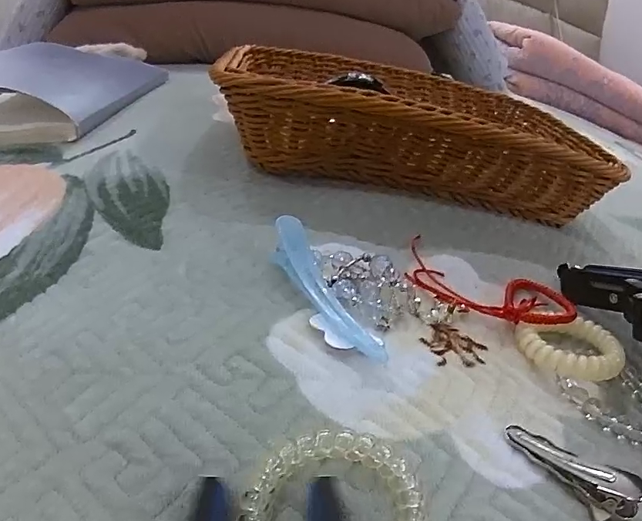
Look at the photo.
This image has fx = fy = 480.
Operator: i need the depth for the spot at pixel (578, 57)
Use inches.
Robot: Around 49.1 in
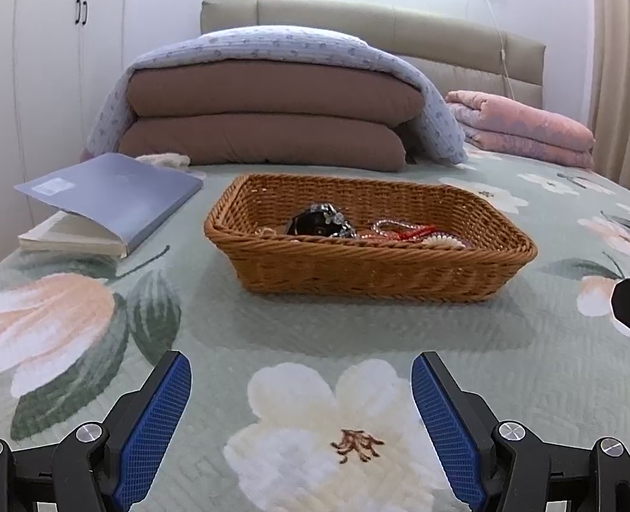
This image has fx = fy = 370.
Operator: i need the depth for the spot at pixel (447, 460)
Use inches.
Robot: Around 3.2 in
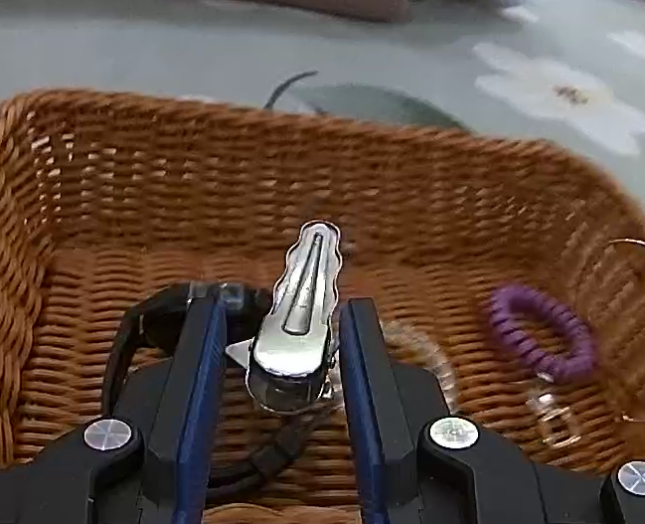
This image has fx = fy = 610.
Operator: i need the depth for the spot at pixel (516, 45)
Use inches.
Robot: Around 24.7 in
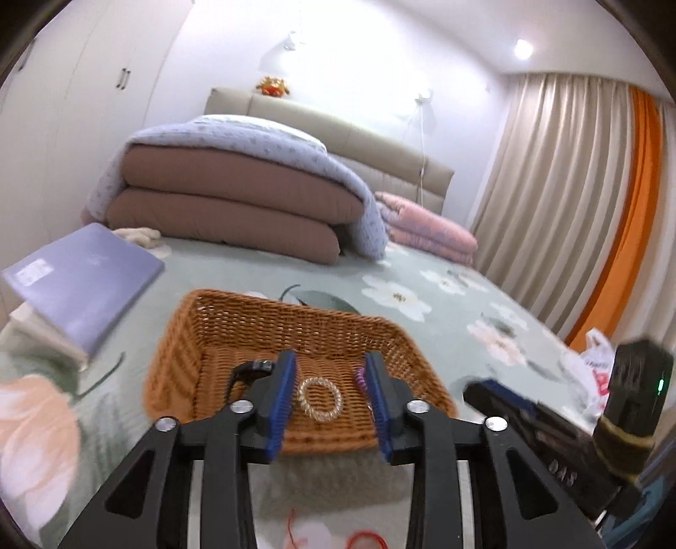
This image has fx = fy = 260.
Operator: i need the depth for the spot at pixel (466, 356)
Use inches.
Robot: Around 18.8 in
